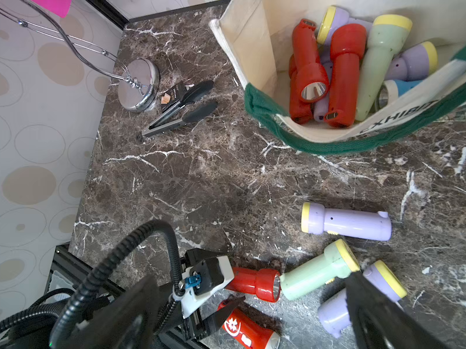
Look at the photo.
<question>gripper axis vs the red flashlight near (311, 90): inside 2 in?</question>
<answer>Nope.</answer>
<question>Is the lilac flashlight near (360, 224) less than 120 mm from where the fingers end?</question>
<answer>Nope.</answer>
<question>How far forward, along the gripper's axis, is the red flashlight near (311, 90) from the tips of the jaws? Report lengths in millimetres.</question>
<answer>Roughly 241 mm.</answer>
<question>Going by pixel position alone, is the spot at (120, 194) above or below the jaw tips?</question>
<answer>Above.</answer>
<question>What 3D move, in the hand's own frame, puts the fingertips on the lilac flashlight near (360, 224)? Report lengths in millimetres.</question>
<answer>Right by 154 mm / down by 99 mm / forward by 159 mm.</answer>
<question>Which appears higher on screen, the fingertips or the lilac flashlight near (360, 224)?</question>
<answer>The lilac flashlight near (360, 224).</answer>
